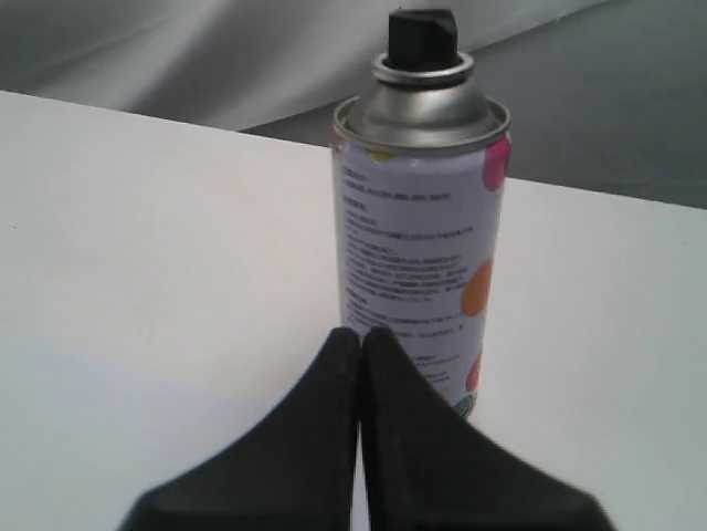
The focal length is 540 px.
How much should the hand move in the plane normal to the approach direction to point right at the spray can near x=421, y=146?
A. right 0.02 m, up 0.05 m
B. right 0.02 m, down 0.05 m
A

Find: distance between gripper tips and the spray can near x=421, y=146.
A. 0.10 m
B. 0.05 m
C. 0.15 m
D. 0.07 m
D

